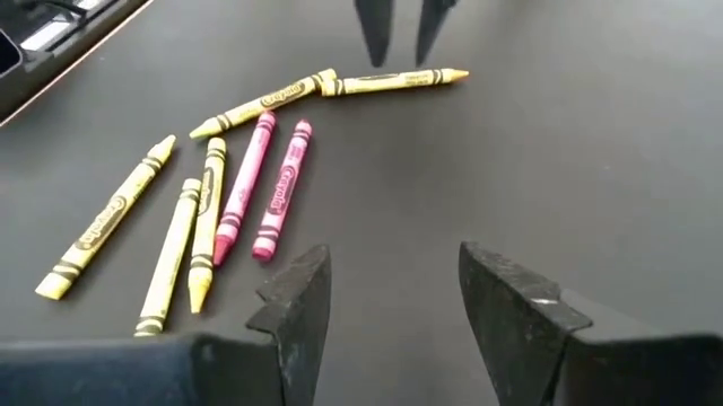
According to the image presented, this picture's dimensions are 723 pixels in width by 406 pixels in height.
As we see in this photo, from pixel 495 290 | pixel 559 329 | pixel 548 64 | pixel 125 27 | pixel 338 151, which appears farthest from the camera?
pixel 125 27

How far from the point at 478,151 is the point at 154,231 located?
16.6cm

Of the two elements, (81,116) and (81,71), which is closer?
(81,116)

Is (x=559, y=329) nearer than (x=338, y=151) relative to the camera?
Yes

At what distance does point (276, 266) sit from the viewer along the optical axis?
0.520 feet

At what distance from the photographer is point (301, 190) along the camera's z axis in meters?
0.183

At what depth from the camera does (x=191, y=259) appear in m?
0.160

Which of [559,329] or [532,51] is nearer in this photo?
[559,329]

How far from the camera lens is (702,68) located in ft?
0.781

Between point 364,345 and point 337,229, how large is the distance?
0.174 ft

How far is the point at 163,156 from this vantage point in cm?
18.9

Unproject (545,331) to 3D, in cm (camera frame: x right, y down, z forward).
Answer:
(3.3, 2.3, 6.5)

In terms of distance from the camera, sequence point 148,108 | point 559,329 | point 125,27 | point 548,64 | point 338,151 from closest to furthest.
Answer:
point 559,329 → point 338,151 → point 148,108 → point 548,64 → point 125,27

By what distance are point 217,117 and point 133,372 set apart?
18.5cm

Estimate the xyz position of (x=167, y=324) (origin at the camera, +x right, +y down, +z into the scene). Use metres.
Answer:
(-0.076, 0.049, 0.144)

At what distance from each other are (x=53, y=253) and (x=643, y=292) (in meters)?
0.254

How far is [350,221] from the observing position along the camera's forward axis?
17.2cm

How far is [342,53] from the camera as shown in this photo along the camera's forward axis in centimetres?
25.2

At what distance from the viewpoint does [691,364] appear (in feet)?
0.127

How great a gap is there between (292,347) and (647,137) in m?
0.226

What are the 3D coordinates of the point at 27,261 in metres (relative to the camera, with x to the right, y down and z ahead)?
(-0.147, 0.027, 0.162)

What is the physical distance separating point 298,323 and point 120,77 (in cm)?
24.6

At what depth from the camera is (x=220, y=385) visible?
0.139ft
